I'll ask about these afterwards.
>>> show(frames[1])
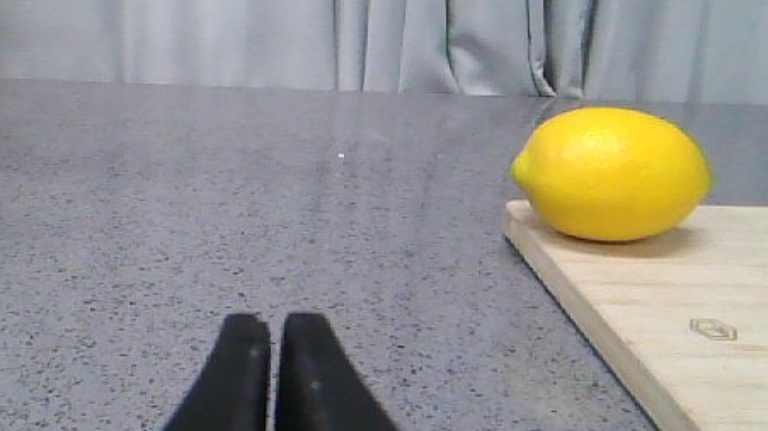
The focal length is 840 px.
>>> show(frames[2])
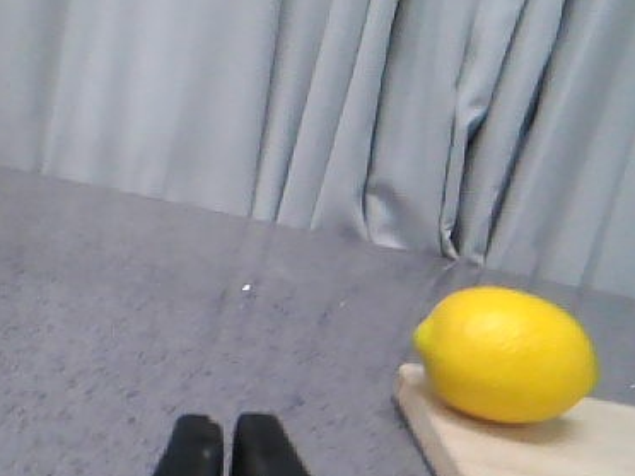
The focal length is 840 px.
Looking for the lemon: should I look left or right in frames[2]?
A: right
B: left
A
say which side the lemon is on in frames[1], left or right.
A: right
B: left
A
